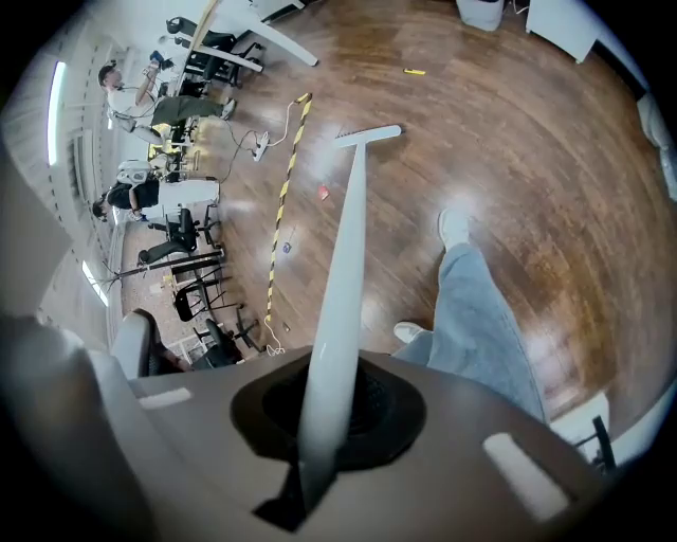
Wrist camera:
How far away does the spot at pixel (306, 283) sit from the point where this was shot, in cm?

About 108 cm.

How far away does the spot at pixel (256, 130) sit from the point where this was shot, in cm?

About 105 cm.

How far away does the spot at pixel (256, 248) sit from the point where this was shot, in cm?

About 137 cm.

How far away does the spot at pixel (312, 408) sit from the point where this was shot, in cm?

About 7 cm.

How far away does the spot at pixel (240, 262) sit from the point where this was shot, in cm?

About 166 cm.

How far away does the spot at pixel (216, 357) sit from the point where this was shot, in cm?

About 143 cm.

